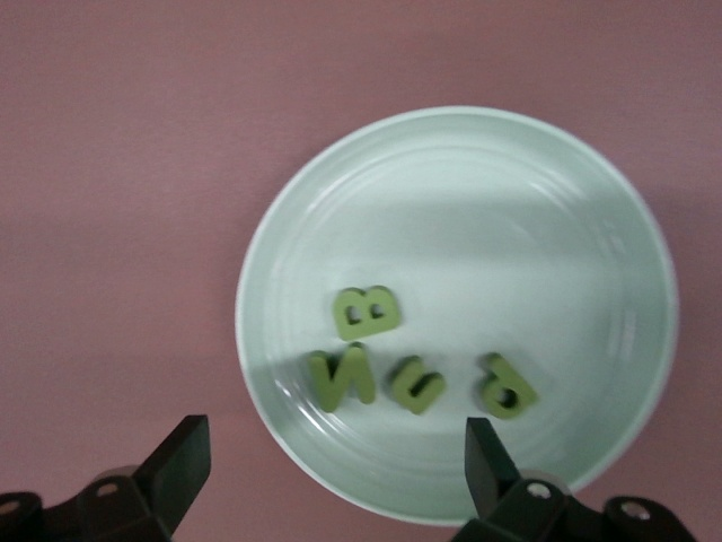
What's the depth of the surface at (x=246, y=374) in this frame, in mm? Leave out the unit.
209
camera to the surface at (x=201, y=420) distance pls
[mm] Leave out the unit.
145
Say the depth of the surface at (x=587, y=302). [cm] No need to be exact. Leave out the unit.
22
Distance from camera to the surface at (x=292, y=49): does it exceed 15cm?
yes
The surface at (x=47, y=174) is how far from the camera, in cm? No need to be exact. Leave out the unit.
23
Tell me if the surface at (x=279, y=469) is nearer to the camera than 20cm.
no
